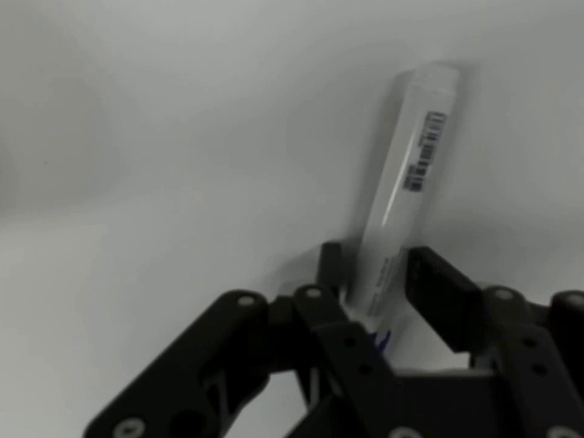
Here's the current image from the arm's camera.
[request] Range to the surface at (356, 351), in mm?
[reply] It's about 93 millimeters away.
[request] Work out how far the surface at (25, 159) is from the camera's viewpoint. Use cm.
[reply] 16.2 centimeters from the camera.
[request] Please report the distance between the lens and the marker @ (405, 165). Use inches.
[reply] The camera is 5.8 inches from the marker @ (405, 165).
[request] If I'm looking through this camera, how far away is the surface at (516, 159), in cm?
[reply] Approximately 15.4 centimeters.
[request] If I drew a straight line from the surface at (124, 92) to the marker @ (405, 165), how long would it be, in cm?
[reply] They're about 9.7 centimeters apart.
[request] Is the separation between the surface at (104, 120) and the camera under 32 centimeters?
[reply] Yep
